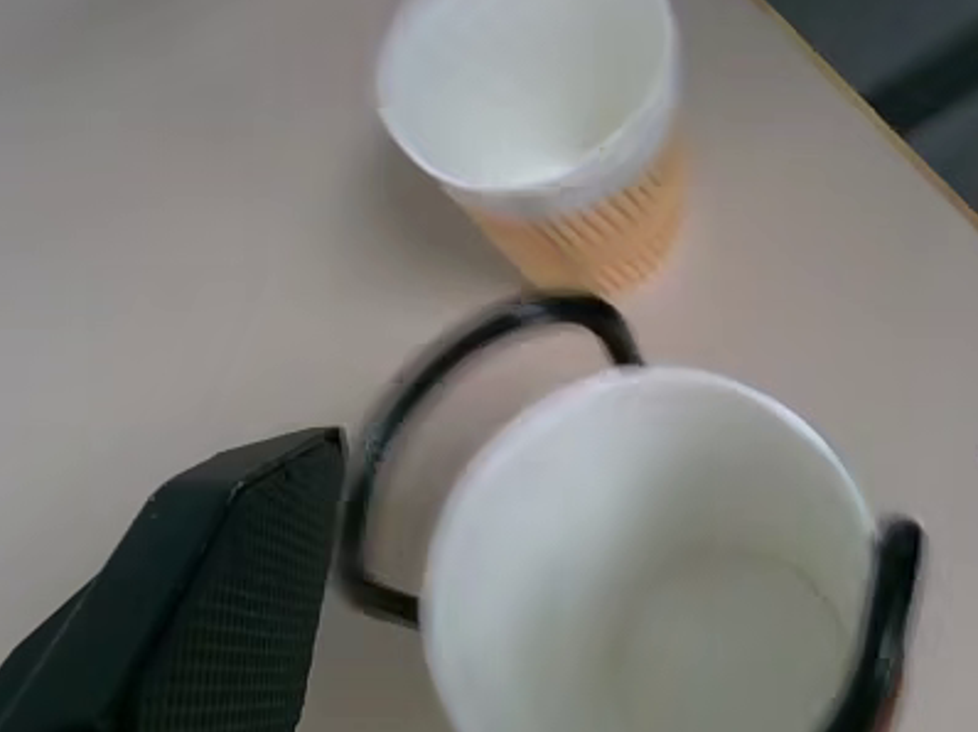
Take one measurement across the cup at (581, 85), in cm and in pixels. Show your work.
True size ≈ 6.7 cm
Edges: (460, 202), (667, 3)
Apparent size = √((667 − 460)² + (202 − 3)²) = 287 px
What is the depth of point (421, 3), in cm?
24.2
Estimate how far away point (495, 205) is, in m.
0.24
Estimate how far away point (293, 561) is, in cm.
8.7
